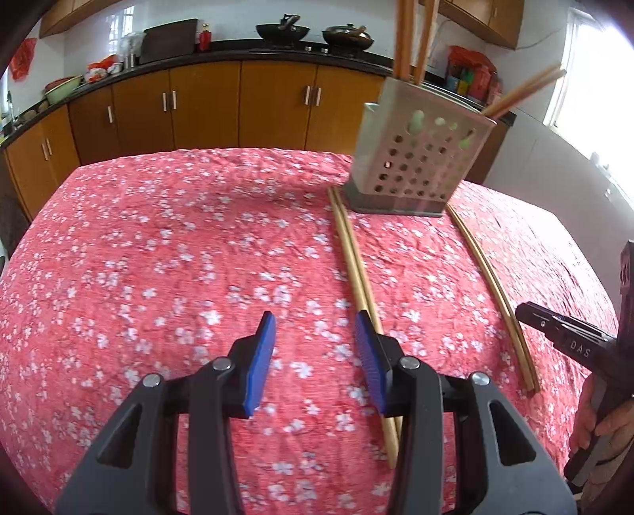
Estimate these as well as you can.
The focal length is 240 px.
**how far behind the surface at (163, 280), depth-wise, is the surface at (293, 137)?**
106.7 cm

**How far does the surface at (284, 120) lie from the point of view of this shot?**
113.9 cm

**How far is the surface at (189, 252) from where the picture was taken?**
18.0 cm

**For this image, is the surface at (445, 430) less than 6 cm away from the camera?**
no

